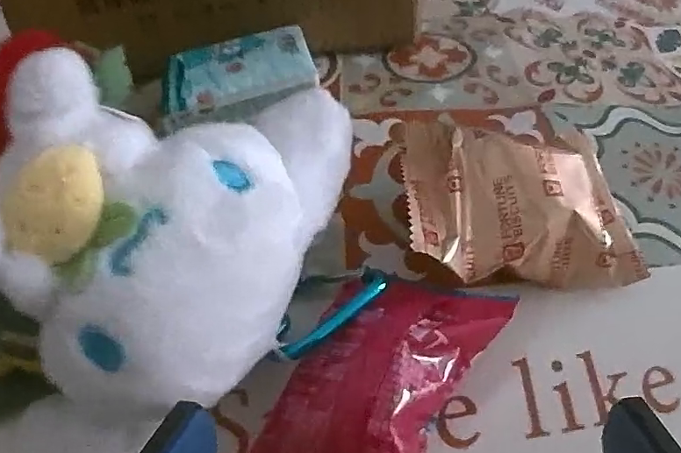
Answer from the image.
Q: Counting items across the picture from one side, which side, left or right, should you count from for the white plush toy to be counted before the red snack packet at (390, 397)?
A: left
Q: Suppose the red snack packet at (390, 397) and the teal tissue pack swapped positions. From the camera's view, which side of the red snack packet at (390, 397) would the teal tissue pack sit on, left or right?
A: right
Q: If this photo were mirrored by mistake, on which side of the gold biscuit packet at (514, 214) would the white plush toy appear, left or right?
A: right
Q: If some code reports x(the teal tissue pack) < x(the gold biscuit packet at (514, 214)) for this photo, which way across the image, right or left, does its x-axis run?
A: right
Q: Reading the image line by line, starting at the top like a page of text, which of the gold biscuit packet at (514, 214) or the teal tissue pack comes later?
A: the gold biscuit packet
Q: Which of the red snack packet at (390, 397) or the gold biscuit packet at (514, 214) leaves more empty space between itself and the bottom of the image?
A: the gold biscuit packet
